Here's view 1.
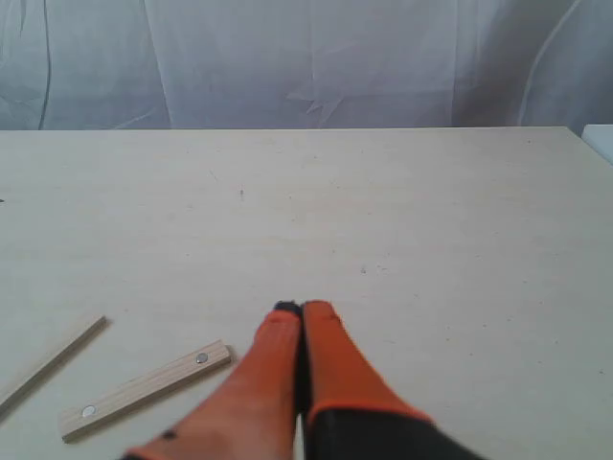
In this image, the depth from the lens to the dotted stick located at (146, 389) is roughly 12.4 inches.
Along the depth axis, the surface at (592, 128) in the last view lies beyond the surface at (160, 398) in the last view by 11.9 inches.
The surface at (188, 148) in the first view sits 24.3 inches from the camera.
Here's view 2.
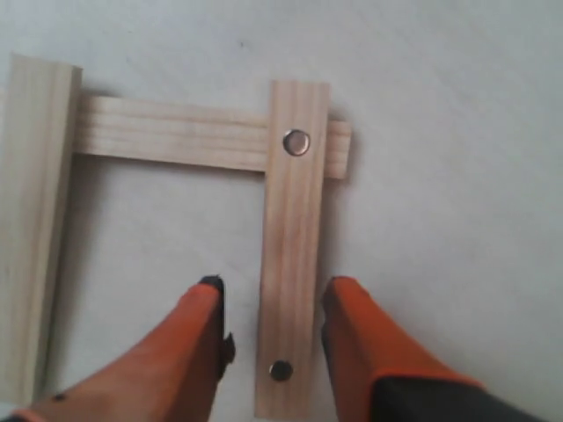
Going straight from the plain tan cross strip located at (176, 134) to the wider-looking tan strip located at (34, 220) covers 1.9 inches.
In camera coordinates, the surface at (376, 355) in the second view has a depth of 3.1 inches.
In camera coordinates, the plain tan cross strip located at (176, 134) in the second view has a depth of 5.2 inches.
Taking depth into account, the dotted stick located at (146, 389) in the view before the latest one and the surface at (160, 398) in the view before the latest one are 0.4 inches apart.
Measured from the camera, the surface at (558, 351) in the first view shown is 13.4 inches away.
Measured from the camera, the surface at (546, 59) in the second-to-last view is 26.4 inches away.
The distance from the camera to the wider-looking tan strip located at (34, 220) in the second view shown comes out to 5.1 inches.
